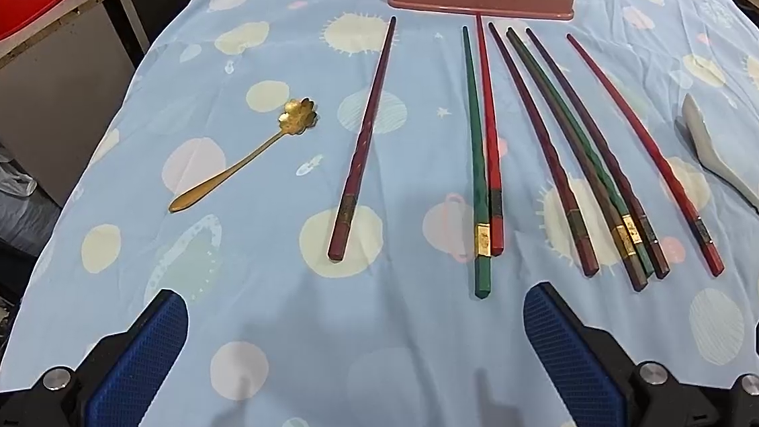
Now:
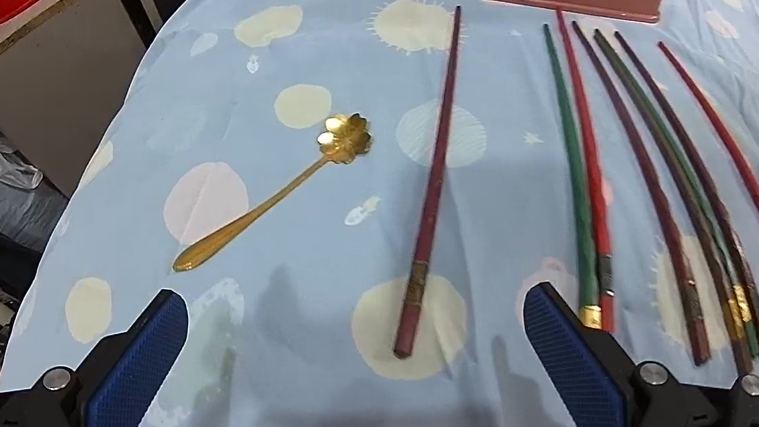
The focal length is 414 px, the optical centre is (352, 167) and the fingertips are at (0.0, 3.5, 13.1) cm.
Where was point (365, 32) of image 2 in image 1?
[318, 40]
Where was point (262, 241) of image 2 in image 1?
[235, 189]
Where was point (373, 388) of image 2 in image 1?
[314, 284]
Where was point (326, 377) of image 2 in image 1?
[281, 278]
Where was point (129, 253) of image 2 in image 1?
[136, 202]
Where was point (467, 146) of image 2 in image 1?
[391, 119]
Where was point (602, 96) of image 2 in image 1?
[507, 79]
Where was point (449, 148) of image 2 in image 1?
[376, 120]
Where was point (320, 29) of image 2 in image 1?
[283, 39]
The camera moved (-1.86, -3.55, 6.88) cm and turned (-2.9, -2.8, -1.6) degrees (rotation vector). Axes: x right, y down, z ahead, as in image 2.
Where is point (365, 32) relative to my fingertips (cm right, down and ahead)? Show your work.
Match in image 1: (318, 40)
Lens distortion: too large to triangulate
Estimated depth: about 27.2 cm
Right of the camera: about 0.9 cm
Down from the camera: about -9.2 cm
Offset = (right, down, depth) - fingertips = (0.9, -9.2, 27.2) - (0.0, 3.5, 13.1) = (0.9, -12.7, 14.1) cm
If I closed now, would that point be between the fingertips? no
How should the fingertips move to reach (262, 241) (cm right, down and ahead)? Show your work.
Match in image 1: (235, 189)
Lens distortion: small
Corrected for the turn = (235, 189) rotated by (2.9, 2.8, 1.6) degrees = (256, 165)
Parallax in y = 165 - 241 = -76 px
Pixels from centre = 165 - 167 = -2 px
Depth = (focal length * move down - pixels from centre * move ahead) / parallax = (414 * (-3.55) - (-2) * 6.88) / (-76) = (-1469.7 - (-13.76)) / (-76) = -1455.94 / (-76) = 19.2 cm
Right of the camera = (x - centre x) * depth / focal length = (262 - 352) * 19.2 / 414 = -4.2 cm
Down from the camera = (y - centre y) * depth / focal length = (241 - 167) * 19.2 / 414 = 3.4 cm
Offset = (right, down, depth) - fingertips = (-4.2, 3.4, 19.2) - (0.0, 3.5, 13.1) = (-4.2, -0.1, 6.1) cm
If I closed now, would that point be between the fingertips? no
